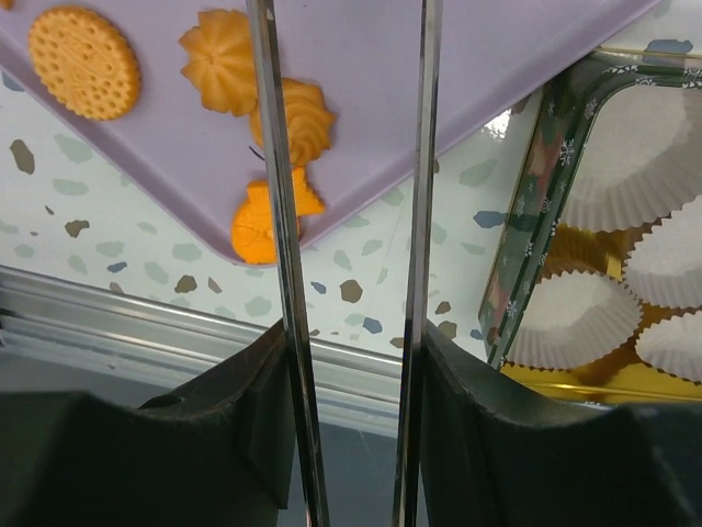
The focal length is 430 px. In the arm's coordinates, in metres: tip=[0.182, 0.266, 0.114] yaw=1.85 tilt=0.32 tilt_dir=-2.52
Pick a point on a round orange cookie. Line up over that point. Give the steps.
Round orange cookie: at (83, 60)
Spot straight below the gripper: (378, 199)
Gap right in the image ≈ -0.132 m
Gap up in the image ≈ 0.071 m
Image right, in the arm's axes = (cos(yaw), sin(yaw)) = (cos(1.85), sin(1.85)) = (-0.276, 0.961)
Image up, in the arm's axes = (-sin(yaw), cos(yaw)) = (-0.961, -0.276)
Move = gap right · image right + gap up · image up = -0.132 · (-0.276, 0.961) + 0.071 · (-0.961, -0.276) = (-0.032, -0.146) m
Goal = tip + move = (0.182, 0.266) + (-0.032, -0.146) = (0.150, 0.120) m
Distance to move = √((-0.032)² + (-0.146)²) = 0.149 m
Lined up to begin with (within 0.02 m)? 0.149 ≥ 0.02, so no
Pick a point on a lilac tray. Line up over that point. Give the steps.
Lilac tray: at (187, 153)
Spot straight below the gripper: (378, 199)
Gap right in the image ≈ -0.100 m
Gap up in the image ≈ 0.025 m
Image right, in the arm's axes = (cos(yaw), sin(yaw)) = (cos(1.85), sin(1.85)) = (-0.276, 0.961)
Image up, in the arm's axes = (-sin(yaw), cos(yaw)) = (-0.961, -0.276)
Move = gap right · image right + gap up · image up = -0.100 · (-0.276, 0.961) + 0.025 · (-0.961, -0.276) = (0.004, -0.103) m
Goal = tip + move = (0.182, 0.266) + (0.004, -0.103) = (0.186, 0.163) m
Distance to move = √(0.004² + (-0.103)²) = 0.103 m
Lined up to begin with (within 0.02 m)? 0.103 ≥ 0.02, so no
